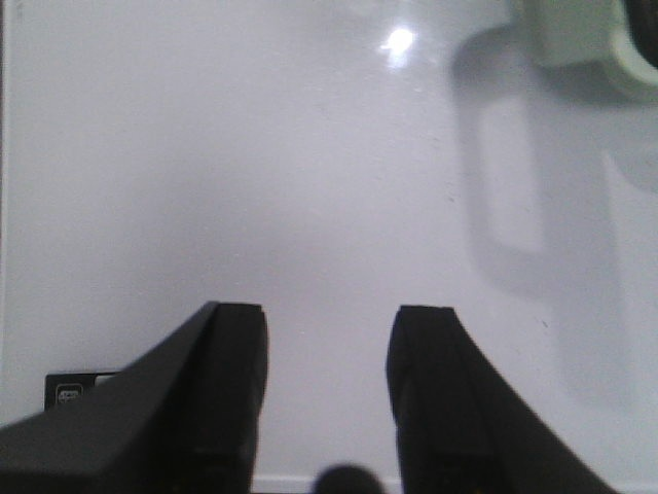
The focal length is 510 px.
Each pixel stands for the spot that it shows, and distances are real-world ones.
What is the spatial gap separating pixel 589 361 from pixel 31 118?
43.7cm

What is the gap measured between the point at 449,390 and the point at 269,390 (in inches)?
10.30

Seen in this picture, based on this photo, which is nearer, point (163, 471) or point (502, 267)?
point (163, 471)

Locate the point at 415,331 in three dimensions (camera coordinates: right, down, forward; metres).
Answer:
(0.018, 0.022, 0.106)

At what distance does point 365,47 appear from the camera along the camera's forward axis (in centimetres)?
34.5

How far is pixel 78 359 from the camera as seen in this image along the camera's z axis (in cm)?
36.6

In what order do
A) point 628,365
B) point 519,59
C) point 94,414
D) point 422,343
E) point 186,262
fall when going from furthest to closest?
point 186,262
point 519,59
point 628,365
point 422,343
point 94,414

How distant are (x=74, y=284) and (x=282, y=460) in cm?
19.8

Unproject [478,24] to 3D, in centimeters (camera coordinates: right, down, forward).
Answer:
(9.5, -12.9, 32.6)

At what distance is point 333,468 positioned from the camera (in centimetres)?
31.1

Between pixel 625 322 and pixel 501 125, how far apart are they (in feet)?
0.43

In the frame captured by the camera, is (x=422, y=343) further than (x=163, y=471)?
Yes

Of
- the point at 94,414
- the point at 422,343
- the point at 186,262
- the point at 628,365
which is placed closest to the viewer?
the point at 94,414

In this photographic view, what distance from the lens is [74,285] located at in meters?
0.38

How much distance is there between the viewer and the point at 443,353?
99 millimetres

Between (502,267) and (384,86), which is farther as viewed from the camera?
(384,86)

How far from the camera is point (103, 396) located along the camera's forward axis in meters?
0.08

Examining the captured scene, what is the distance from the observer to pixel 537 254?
0.971ft

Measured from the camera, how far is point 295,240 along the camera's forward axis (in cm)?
33.8

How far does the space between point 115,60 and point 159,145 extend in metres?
0.08

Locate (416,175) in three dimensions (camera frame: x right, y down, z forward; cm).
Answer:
(5.5, -3.2, 32.2)

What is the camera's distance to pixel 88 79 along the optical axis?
0.40m

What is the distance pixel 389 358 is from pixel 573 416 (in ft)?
0.71
